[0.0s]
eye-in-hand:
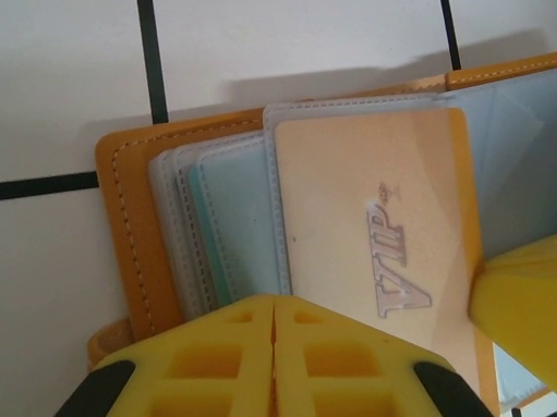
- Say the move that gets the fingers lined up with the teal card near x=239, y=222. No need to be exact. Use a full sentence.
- To line the gripper up with the teal card near x=239, y=222, it should move 8 mm to the left and 17 mm up.
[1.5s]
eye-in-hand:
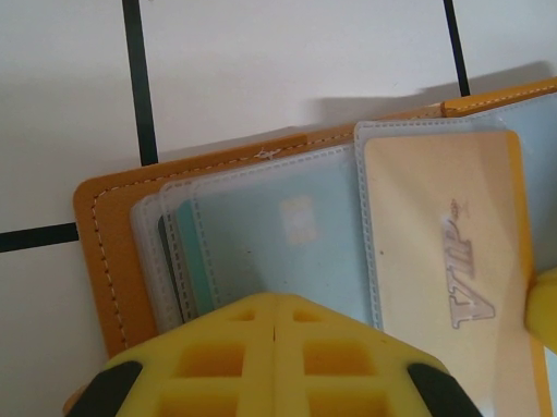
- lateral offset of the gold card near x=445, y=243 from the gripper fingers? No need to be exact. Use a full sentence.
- The left/right gap between the gripper fingers and the gold card near x=445, y=243 measures 45 mm to the right.
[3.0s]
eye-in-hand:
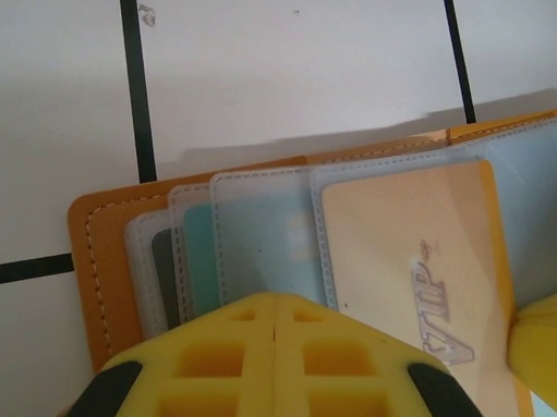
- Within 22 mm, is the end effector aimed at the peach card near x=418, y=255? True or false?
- false
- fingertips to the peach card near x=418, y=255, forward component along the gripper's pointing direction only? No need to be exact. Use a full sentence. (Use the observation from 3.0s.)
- The forward distance from the fingertips along the tool axis to the peach card near x=418, y=255 is 15 mm.
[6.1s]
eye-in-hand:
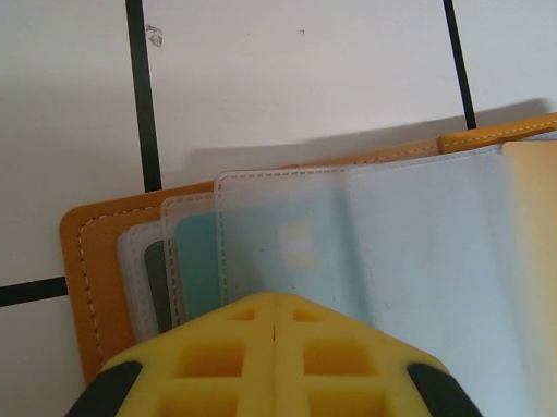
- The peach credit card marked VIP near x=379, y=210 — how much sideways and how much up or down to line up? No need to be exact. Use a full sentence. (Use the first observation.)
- The alignment correction needed for the peach credit card marked VIP near x=379, y=210 in the tool frame is 26 mm to the right and 14 mm up.
